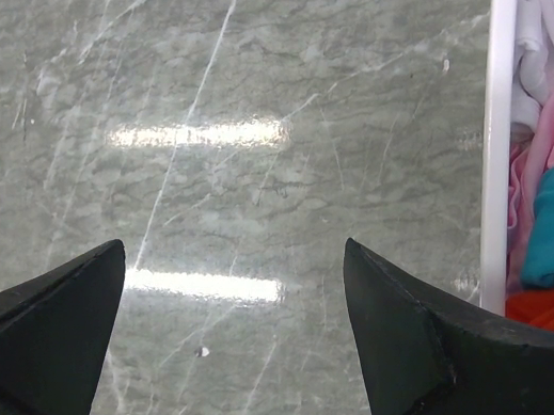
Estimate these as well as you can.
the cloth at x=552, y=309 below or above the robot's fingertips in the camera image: Below
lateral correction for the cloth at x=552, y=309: Right
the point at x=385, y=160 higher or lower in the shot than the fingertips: Higher
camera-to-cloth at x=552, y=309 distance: 16.9 centimeters
